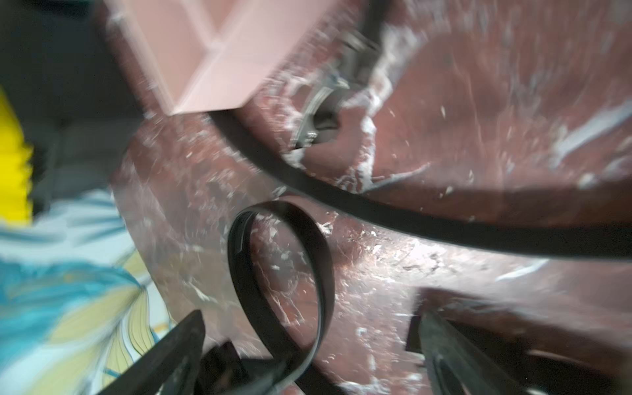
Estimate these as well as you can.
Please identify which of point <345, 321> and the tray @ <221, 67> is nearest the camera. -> the tray @ <221, 67>
